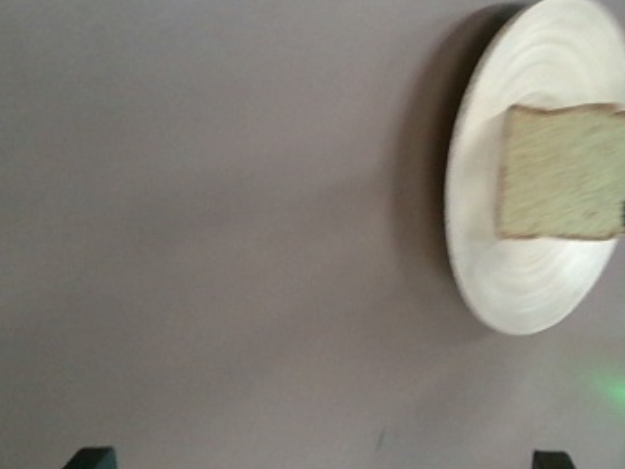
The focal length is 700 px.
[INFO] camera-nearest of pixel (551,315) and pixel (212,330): pixel (212,330)
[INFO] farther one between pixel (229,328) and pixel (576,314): pixel (576,314)
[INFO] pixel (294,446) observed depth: 21 inches
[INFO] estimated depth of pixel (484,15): 22 inches
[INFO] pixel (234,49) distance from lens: 17 inches
